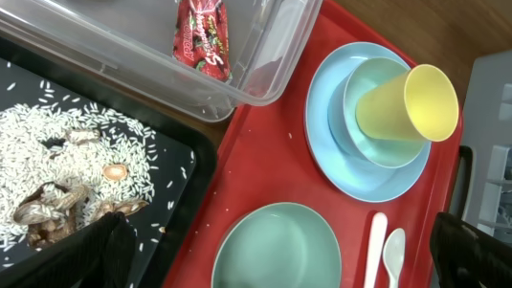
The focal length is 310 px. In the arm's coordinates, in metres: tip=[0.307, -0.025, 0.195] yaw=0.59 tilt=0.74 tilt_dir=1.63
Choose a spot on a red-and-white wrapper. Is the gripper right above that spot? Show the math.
Red-and-white wrapper: pixel (201, 23)
Where the gripper would land: (184, 190)
Offset right in the picture ≈ 0.004 m
Offset up in the picture ≈ 0.156 m
Picture right, in the arm's axes = (cos(yaw), sin(yaw)) = (cos(0.59), sin(0.59)) = (0.831, 0.556)
Picture up, in the arm's axes = (-sin(yaw), cos(yaw)) = (-0.556, 0.831)
Move = offset right · picture right + offset up · picture up = 0.004 · (0.831, 0.556) + 0.156 · (-0.556, 0.831) = (-0.083, 0.132) m
Target = tip + move = (0.307, -0.025) + (-0.083, 0.132) = (0.224, 0.107) m
Distance to move = √((-0.083)² + 0.132²) = 0.156 m
Lined up (within 0.02 m)? 0.156 ≥ 0.02, so no
